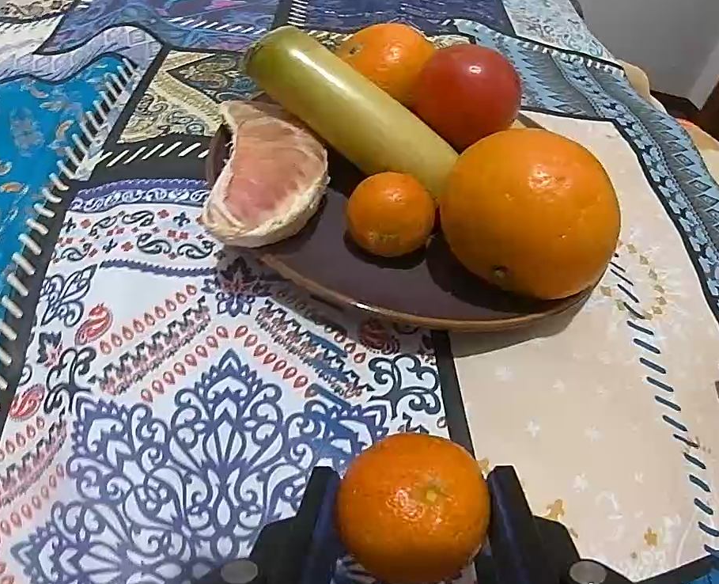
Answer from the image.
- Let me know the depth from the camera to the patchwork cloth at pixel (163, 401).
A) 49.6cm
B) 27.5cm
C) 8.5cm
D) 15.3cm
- D
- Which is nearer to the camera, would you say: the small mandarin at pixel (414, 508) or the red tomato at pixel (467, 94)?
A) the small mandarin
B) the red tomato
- A
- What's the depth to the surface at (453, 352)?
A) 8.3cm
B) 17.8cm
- B
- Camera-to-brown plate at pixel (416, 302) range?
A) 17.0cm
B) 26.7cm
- A
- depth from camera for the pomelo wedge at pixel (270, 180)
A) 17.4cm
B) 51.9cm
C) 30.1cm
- A
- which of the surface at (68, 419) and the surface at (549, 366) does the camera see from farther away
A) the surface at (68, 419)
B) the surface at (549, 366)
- B
